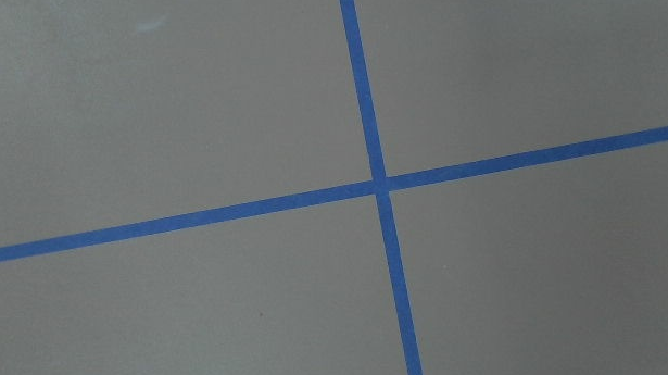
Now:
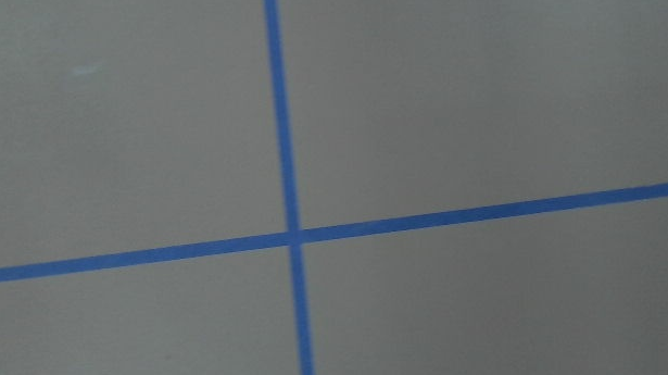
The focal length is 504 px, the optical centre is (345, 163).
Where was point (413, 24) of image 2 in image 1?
out of view
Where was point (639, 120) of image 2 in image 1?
out of view
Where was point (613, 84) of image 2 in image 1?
out of view
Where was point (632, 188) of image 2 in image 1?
out of view
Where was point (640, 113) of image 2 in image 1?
out of view
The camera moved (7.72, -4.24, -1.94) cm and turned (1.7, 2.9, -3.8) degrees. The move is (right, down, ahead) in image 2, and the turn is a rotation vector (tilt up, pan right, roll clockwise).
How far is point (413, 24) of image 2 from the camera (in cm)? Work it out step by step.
In image 1: out of view, so can't triangulate
Depth ≈ 38.9 cm
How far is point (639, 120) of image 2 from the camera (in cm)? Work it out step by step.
In image 1: out of view, so can't triangulate
Depth ≈ 39.1 cm
